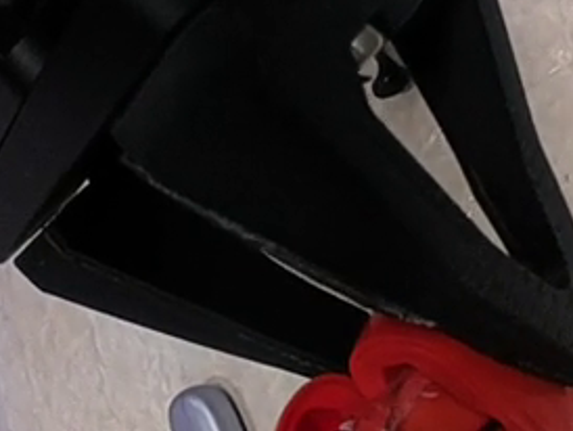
[request] I need to know if the surface at (187, 44) is closer than 4.3 centimetres to the camera. (Y/N)
[reply] N
[request] How far does the camera sit from the surface at (293, 130)?
[reply] approx. 7.1 centimetres
[request] Is the surface at (61, 415) in excess of 100 centimetres from the lens? (Y/N)
[reply] N
[request] Estimate the true distance between the surface at (231, 191) and the surface at (404, 312).
[reply] approx. 2.8 centimetres
